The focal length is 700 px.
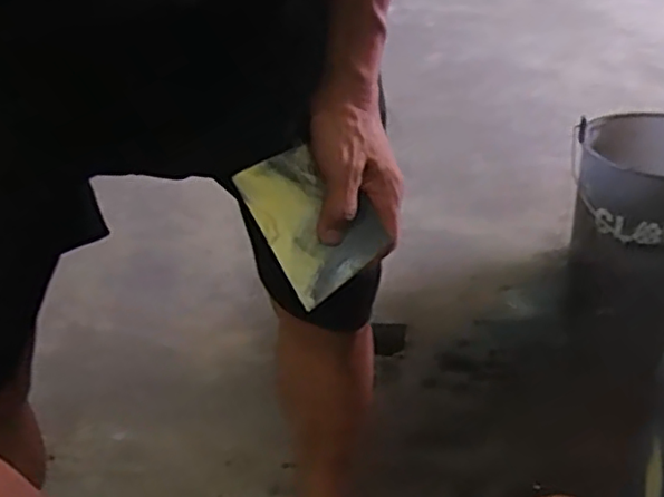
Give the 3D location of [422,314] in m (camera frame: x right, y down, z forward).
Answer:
(0.174, 0.128, 1.342)

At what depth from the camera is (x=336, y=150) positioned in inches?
20.23

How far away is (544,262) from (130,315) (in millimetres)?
862

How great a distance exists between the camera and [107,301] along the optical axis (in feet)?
4.63

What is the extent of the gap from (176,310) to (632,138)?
3.136 ft

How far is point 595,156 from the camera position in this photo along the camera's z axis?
1280 mm

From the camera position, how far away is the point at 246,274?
4.727ft

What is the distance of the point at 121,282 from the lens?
1.46 metres

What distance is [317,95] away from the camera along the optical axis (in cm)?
54.3

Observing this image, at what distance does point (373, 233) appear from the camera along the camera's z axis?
1.824 ft

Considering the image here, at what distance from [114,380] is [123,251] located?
397 mm

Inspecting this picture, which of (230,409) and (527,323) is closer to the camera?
(230,409)

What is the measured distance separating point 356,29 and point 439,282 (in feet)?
3.22

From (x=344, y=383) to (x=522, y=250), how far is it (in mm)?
946

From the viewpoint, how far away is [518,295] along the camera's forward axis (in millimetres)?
1377

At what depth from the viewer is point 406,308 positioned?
1.36 metres

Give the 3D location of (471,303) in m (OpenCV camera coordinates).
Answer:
(0.275, 0.109, 1.375)

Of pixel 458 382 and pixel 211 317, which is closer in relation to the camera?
pixel 458 382

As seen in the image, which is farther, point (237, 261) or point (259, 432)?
point (237, 261)

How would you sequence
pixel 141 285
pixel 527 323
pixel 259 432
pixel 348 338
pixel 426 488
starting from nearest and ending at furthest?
pixel 348 338
pixel 426 488
pixel 259 432
pixel 527 323
pixel 141 285

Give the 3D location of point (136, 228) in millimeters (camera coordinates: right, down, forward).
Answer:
(-441, -44, 1598)

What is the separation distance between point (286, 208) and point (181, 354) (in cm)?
79.4

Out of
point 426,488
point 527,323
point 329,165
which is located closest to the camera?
point 329,165
